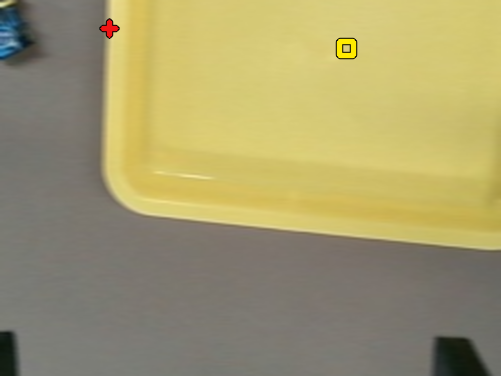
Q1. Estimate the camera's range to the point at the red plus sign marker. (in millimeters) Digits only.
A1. 504

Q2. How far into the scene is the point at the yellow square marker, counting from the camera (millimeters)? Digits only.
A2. 523

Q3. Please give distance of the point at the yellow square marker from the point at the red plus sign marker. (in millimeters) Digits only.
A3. 176

